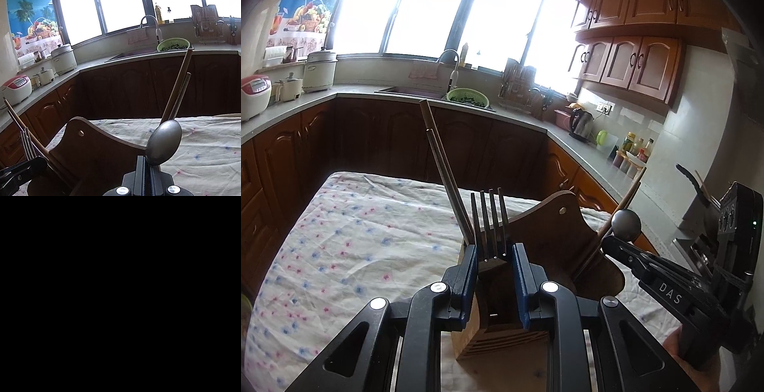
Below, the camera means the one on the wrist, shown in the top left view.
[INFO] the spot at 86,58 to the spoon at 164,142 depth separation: 1995 millimetres
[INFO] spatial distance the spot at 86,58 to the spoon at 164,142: 2146 millimetres
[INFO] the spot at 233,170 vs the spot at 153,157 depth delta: 99 millimetres
